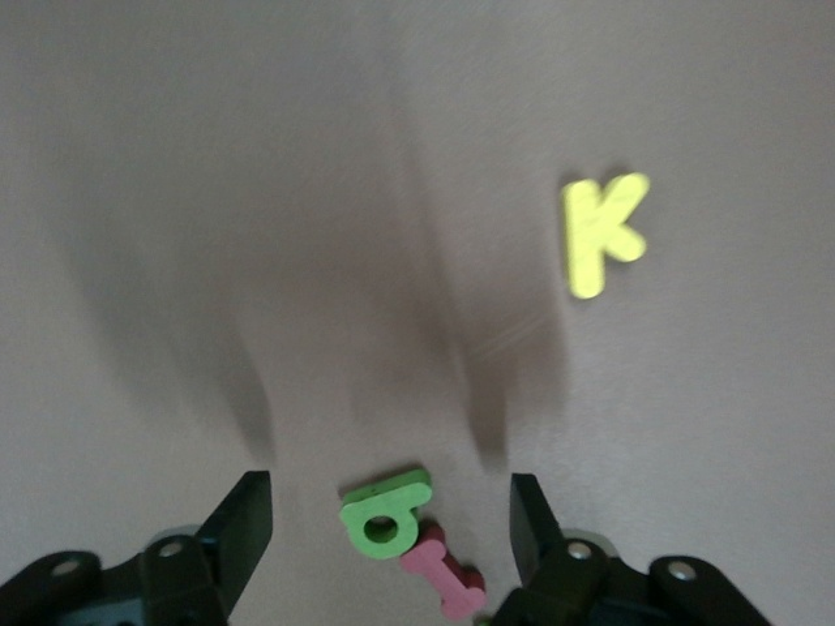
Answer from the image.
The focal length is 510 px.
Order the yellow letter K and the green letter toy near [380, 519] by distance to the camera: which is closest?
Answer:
The yellow letter K.
